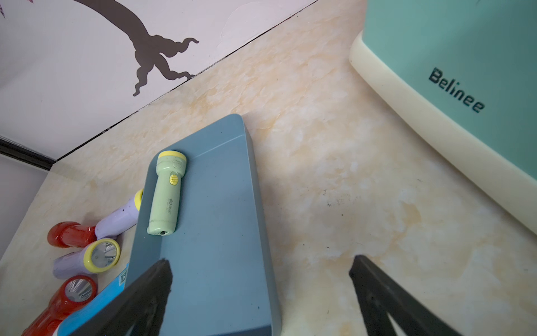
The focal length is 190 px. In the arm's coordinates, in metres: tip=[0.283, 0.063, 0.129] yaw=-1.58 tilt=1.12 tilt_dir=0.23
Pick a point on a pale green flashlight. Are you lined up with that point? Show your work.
Pale green flashlight: pixel (172, 160)
Spot straight below the gripper: (316, 285)
Gap right in the picture ≈ -0.198 m
Gap up in the picture ≈ 0.163 m
Picture right, in the arm's axes = (cos(yaw), sin(yaw)) = (cos(-1.58), sin(-1.58)) = (-0.009, -1.000)
Picture up, in the arm's axes = (-sin(yaw), cos(yaw)) = (1.000, -0.009)
Move = gap right × picture right + gap up × picture up = -0.198 × (-0.009, -1.000) + 0.163 × (1.000, -0.009) = (0.165, 0.197) m
New position = tip + move = (0.283, 0.063) + (0.165, 0.197) = (0.448, 0.260) m
Distance to move = √(0.165² + 0.197²) = 0.257 m
Lined up (within 0.02 m)? 0.257 ≥ 0.02, so no
